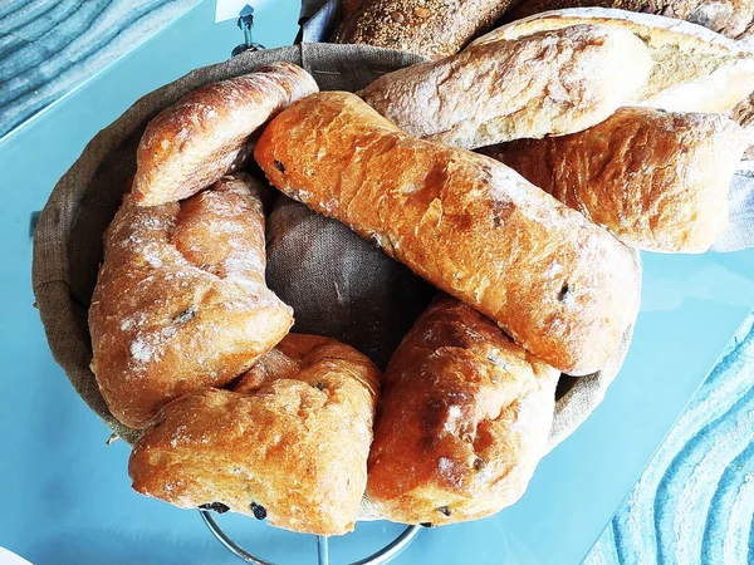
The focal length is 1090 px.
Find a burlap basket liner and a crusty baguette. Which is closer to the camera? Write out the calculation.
Burlap basket liner: at (294, 245), depth: about 74.2 cm
Crusty baguette: at (459, 225), depth: about 67.3 cm
Depths: 67.3 < 74.2
Answer: crusty baguette
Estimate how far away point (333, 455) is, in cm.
59.5
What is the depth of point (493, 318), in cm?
68.3
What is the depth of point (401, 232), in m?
0.691
